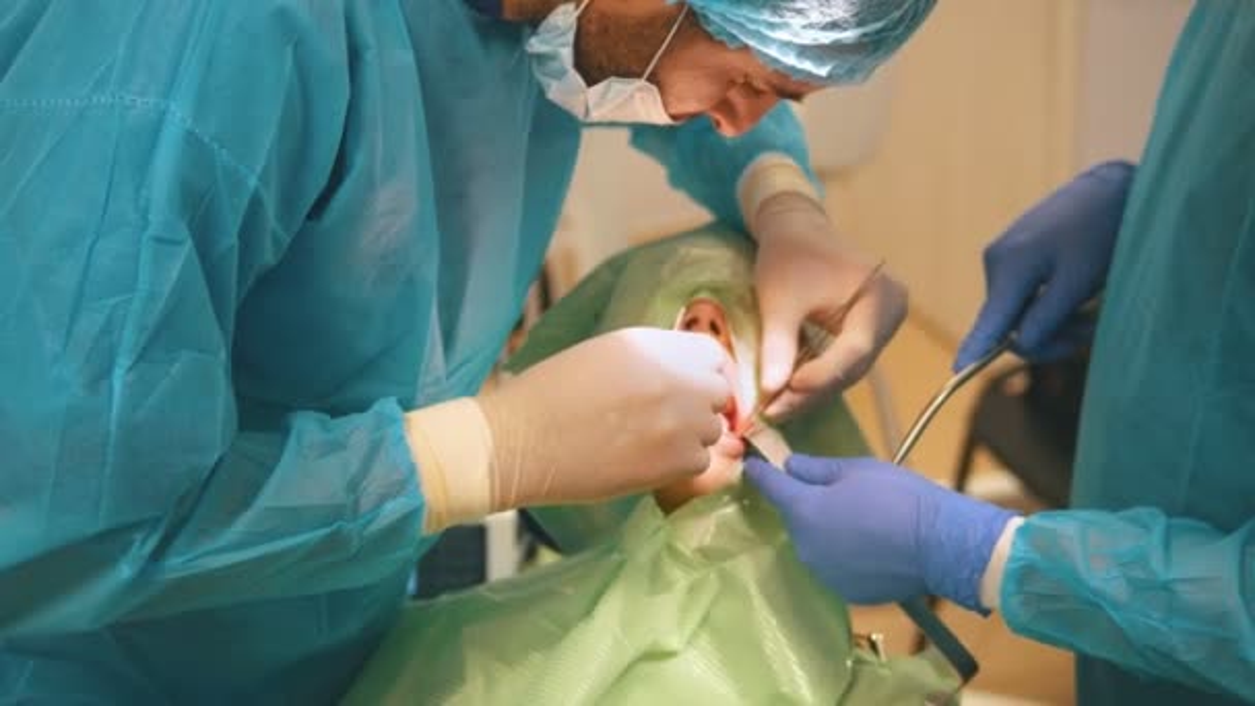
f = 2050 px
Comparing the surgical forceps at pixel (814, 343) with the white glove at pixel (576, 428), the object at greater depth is the surgical forceps.
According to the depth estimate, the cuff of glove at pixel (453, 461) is 45.2 inches from the camera.
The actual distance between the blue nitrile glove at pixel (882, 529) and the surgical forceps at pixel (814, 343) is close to 7.3 inches.
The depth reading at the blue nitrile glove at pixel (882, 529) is 49.2 inches.
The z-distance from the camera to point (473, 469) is 45.4 inches.
